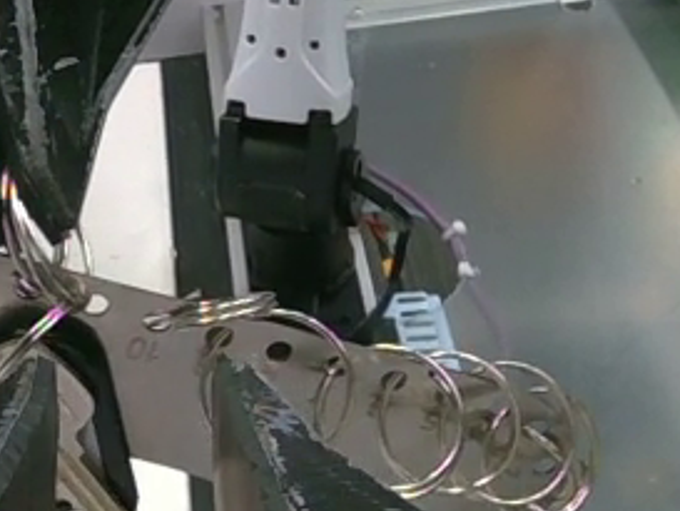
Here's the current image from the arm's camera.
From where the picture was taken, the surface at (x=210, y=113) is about 829 mm away.
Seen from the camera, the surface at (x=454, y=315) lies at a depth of 692 mm.
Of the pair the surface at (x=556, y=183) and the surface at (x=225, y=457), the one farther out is the surface at (x=556, y=183).
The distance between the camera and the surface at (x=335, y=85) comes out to 593 mm.
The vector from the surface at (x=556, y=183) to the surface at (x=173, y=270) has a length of 266 mm.
